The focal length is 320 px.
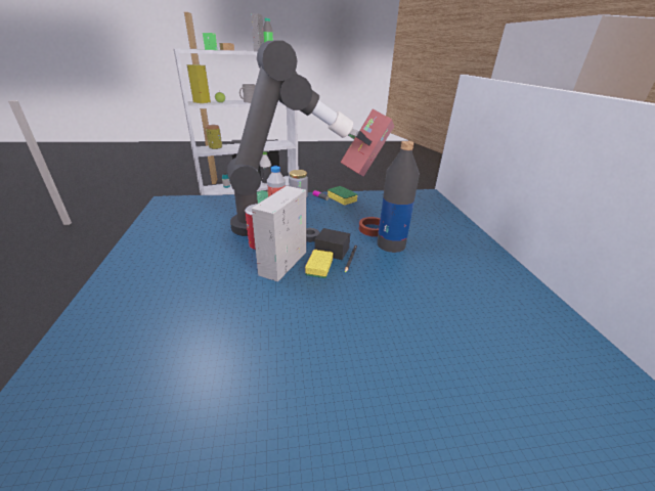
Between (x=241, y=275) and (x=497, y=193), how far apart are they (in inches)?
32.28

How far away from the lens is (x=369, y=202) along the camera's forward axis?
49.77 inches

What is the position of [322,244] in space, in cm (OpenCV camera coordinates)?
(-1.3, -0.1, 90.6)

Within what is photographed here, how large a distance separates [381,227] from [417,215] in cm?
29.5

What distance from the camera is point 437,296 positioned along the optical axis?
2.594 feet

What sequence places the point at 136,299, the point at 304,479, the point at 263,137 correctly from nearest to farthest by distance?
the point at 304,479, the point at 136,299, the point at 263,137

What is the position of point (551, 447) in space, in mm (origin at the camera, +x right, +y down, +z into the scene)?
(344, 311, 493)

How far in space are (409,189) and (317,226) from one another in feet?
1.140

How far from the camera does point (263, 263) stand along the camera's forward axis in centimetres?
80.7

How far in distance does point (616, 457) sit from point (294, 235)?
722 mm

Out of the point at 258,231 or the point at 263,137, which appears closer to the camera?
the point at 258,231

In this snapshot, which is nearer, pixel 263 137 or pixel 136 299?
pixel 136 299

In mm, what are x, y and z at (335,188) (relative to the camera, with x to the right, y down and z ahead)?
(31, -228, 1287)

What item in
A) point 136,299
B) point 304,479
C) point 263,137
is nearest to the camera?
point 304,479

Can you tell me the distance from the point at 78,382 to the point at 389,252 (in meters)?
0.768

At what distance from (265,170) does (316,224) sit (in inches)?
46.04

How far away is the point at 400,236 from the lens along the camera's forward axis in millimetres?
928

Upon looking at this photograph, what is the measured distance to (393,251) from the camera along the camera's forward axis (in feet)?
3.123

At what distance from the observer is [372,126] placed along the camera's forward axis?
0.992m

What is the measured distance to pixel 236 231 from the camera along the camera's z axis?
1000 mm

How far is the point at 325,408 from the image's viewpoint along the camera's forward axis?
0.535 metres

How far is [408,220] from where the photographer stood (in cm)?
91.3
